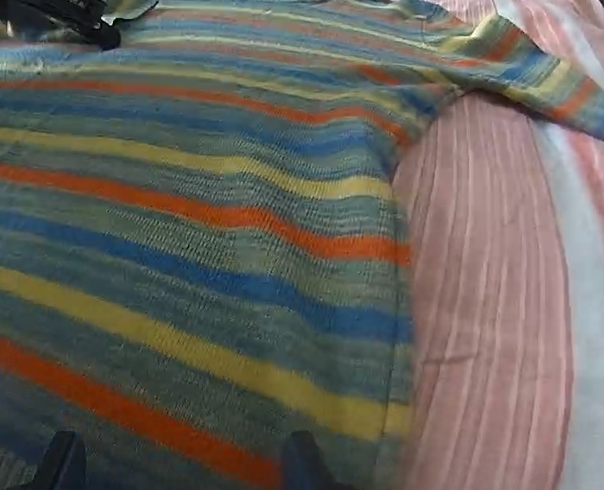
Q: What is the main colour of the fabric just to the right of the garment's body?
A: It is mostly pink.
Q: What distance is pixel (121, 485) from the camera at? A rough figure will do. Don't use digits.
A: Twelve centimetres.
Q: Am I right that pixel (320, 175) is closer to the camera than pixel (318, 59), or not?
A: Yes.
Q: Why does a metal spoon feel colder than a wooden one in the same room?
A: Metal conducts heat away from your hand faster than wood does.
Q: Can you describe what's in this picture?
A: A knitted top with colourful stripes is spread out on striped fabric, with dark gripper parts visible at the edges of the view.
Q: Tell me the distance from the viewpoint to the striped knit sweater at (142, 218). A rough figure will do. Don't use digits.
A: Nineteen centimetres.
